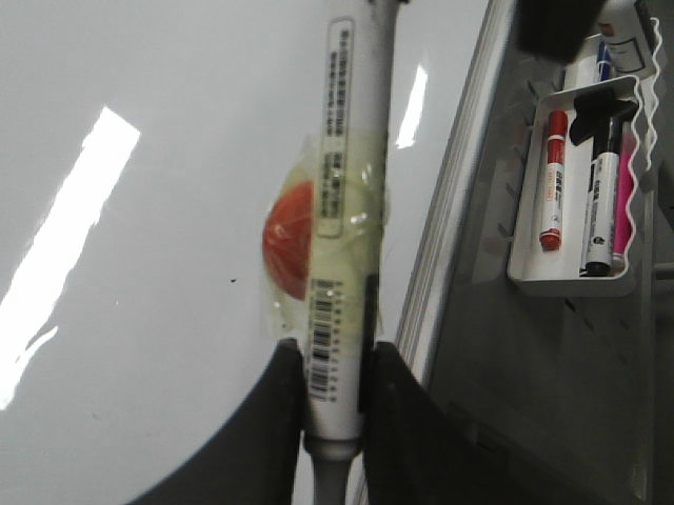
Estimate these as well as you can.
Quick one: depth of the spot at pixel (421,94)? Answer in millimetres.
325 millimetres
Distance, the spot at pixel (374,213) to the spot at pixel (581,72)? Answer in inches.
20.9 inches
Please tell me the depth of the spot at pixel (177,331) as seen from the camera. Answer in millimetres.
244 millimetres
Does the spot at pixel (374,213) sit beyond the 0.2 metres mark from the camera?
nope
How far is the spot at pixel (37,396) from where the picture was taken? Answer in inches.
8.9 inches
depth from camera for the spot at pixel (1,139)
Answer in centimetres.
27.6 centimetres
